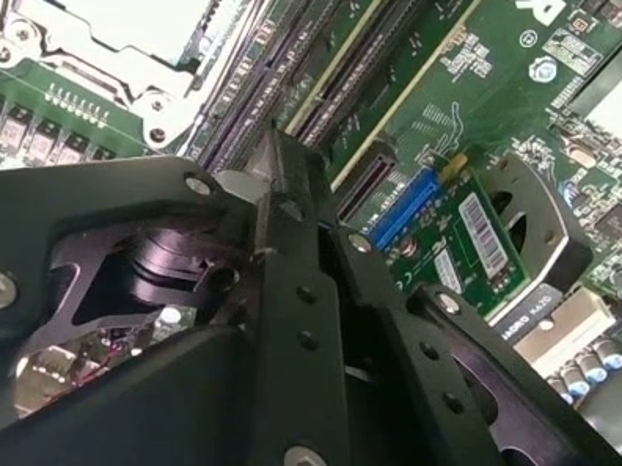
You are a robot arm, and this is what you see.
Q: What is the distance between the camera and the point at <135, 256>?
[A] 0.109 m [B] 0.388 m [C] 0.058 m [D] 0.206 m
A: A
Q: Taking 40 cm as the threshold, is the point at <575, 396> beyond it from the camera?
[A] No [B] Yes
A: A
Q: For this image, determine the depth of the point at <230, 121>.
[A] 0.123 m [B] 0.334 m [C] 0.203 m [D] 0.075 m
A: C
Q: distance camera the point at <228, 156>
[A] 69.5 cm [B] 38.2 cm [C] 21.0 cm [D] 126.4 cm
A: C
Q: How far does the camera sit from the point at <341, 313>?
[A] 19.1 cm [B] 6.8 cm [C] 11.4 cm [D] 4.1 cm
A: C
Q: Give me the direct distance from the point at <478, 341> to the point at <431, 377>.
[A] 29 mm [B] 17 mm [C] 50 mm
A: A
